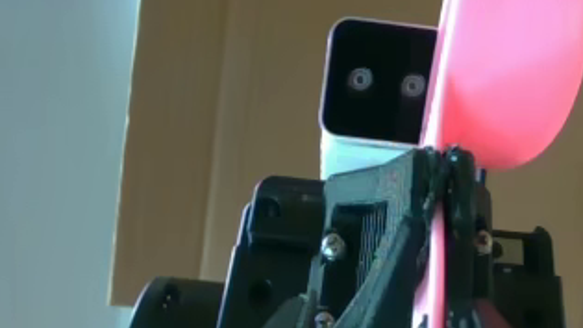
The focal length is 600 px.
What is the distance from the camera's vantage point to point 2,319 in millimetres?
2643

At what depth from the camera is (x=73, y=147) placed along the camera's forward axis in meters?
2.506

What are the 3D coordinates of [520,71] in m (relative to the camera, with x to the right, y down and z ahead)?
(0.047, -0.019, 0.117)

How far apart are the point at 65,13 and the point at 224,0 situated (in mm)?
1760

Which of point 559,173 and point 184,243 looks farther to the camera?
point 184,243

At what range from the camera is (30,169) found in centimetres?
254.0

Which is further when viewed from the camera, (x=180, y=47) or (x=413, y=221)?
(x=180, y=47)

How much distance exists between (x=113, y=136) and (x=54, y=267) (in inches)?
22.61

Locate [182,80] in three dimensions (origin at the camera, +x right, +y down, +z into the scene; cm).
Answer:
(-15.4, -12.4, 90.5)

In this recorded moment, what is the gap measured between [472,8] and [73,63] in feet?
8.268

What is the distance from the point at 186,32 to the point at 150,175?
0.215 meters

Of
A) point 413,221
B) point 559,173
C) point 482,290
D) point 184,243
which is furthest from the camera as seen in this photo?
point 184,243

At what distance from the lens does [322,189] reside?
0.615ft

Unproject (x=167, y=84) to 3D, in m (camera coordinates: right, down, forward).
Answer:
(-0.175, -0.118, 0.909)

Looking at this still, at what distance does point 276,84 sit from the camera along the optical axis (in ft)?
2.911

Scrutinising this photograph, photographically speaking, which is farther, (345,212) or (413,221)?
(345,212)

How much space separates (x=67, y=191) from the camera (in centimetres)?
253.6

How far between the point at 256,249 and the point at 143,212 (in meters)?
0.777

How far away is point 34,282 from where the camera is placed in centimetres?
260.6

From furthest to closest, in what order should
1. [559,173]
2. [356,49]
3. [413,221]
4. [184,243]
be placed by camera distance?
[184,243], [559,173], [356,49], [413,221]

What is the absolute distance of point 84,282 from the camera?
8.469ft

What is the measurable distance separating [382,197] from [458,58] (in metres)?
0.033

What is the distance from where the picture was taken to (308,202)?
18.6cm
